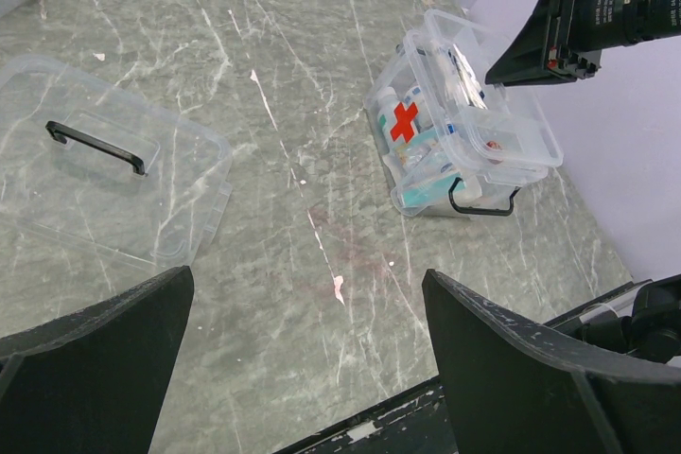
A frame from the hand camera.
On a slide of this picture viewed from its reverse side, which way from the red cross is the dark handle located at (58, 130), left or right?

Right

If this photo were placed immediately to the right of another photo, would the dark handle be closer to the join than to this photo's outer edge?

Yes

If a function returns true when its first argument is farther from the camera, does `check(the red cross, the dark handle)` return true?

Yes

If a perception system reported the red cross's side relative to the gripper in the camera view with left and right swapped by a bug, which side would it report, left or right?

Left

